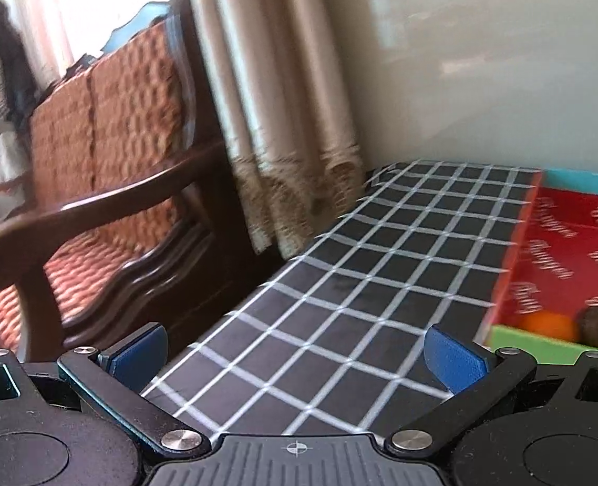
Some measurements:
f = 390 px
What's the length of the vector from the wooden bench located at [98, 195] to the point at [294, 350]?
Estimated: 41.6 cm.
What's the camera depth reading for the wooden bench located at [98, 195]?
53.5 cm, roughly.
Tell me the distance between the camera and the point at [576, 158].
Roughly 43.5 cm.
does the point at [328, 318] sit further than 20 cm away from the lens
Yes
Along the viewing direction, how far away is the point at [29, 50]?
142.9 cm or so.
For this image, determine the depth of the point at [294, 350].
Close to 28.8 cm.
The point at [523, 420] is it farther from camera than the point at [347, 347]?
No
